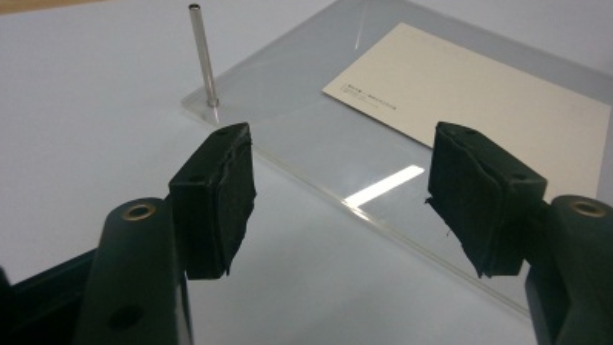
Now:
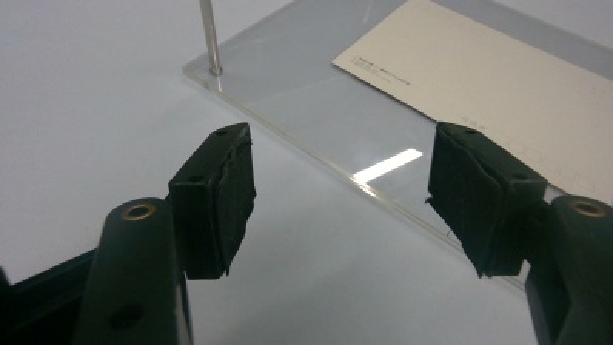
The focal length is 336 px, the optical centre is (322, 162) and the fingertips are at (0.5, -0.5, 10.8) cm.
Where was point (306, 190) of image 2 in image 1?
[299, 214]
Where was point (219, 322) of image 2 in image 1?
[218, 342]
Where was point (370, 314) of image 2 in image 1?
[364, 333]
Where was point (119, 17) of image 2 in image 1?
[121, 56]
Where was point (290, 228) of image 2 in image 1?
[283, 250]
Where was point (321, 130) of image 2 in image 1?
[312, 155]
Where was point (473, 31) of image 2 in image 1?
[457, 55]
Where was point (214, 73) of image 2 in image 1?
[211, 104]
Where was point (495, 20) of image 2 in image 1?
[477, 44]
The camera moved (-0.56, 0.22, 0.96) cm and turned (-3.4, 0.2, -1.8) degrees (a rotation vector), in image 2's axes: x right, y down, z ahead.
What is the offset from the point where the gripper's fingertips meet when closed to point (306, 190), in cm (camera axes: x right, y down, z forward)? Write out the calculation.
Match in image 1: (299, 214)
Lens distortion: small
Corrected for the turn = (299, 214) rotated by (3.4, -0.2, 1.8) degrees = (297, 193)
Parallax in x = 297 − 306 = -9 px, too small to triangulate
Depth ≈ 17.0 cm
Right of the camera = (x − centre x) × depth ÷ focal length = (306 − 322) × 17.0 ÷ 336 = -0.8 cm
Down from the camera = (y − centre y) × depth ÷ focal length = (190 − 162) × 17.0 ÷ 336 = 1.4 cm
From the fingertips = (right, down, depth) − fingertips = (-0.8, 1.4, 17.0) − (0.5, -0.5, 10.8) = (-1.3, 1.9, 6.2) cm
Between the fingers? no
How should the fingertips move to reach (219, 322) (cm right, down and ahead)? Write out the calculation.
Match in image 1: (218, 342)
Lens distortion: small
Corrected for the turn = (218, 342) rotated by (3.4, -0.2, 1.8) degrees = (215, 314)
Parallax in y = 314 − 322 = -8 px, too small to triangulate
Depth ≈ 13.0 cm
Right of the camera = (x − centre x) × depth ÷ focal length = (219 − 322) × 13.0 ÷ 336 = -4.0 cm
Down from the camera = (y − centre y) × depth ÷ focal length = (322 − 162) × 13.0 ÷ 336 = 6.2 cm
From the fingertips = (right, down, depth) − fingertips = (-4.0, 6.2, 13.0) − (0.5, -0.5, 10.8) = (-4.5, 6.7, 2.2) cm
Between the fingers? no
